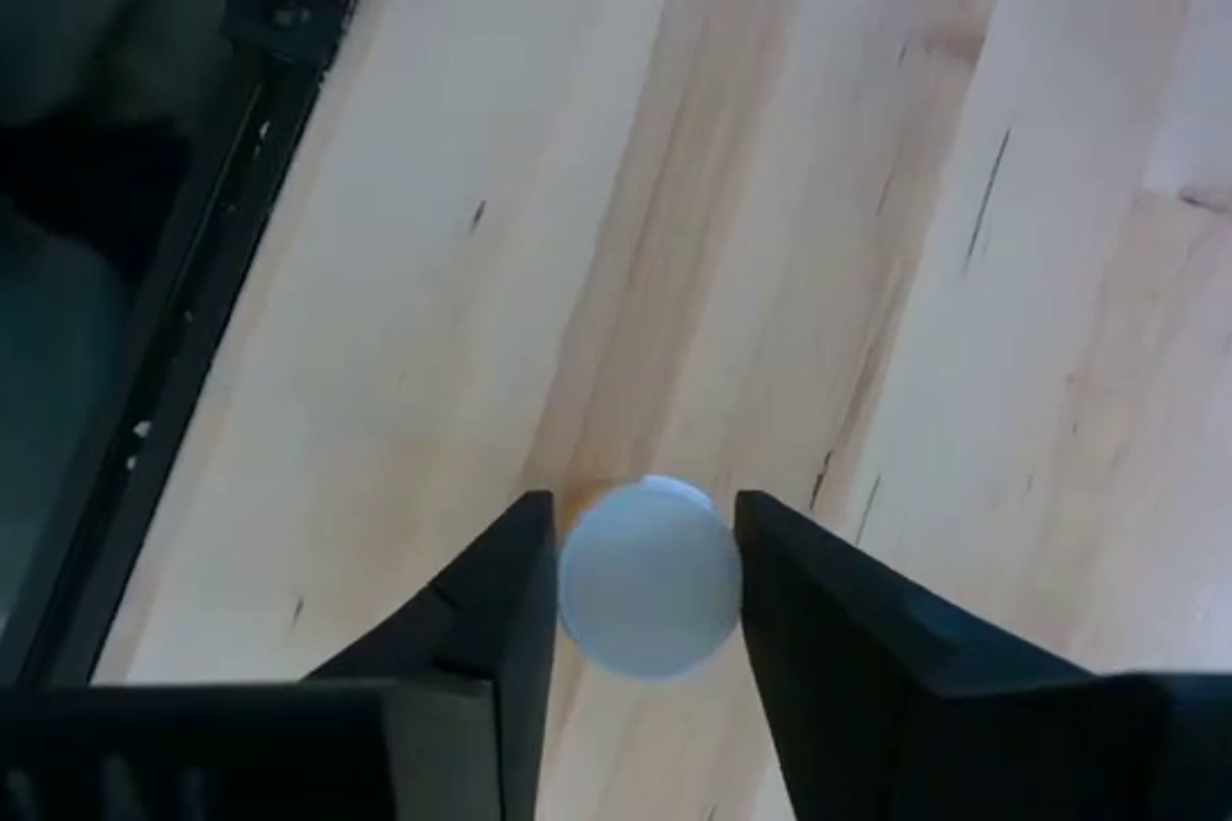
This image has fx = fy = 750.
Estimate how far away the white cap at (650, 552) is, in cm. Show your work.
Actual size ≈ 2.7 cm
Opposite edges: (650, 477), (650, 680)
Size in pixels = 680 − 477 = 203 px
Depth = focal length × actual size ÷ size in pixels = 750 × 2.7 ÷ 203 = 10.0 cm
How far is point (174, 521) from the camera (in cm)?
15.4
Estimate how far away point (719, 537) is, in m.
0.100
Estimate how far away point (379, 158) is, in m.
0.161
